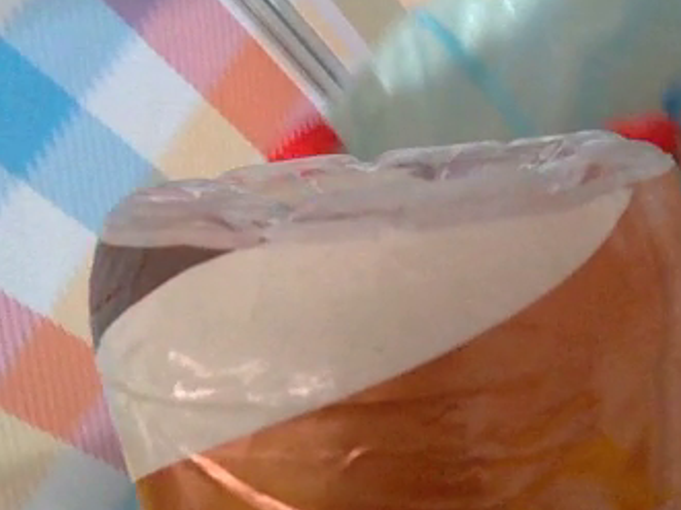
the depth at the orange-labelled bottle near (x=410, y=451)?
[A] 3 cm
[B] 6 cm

[B] 6 cm

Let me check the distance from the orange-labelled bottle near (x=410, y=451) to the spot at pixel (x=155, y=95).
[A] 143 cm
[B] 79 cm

[B] 79 cm

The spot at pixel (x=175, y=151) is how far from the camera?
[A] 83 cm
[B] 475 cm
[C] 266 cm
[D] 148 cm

[A] 83 cm

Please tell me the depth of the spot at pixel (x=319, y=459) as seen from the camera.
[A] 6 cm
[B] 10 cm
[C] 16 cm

[A] 6 cm

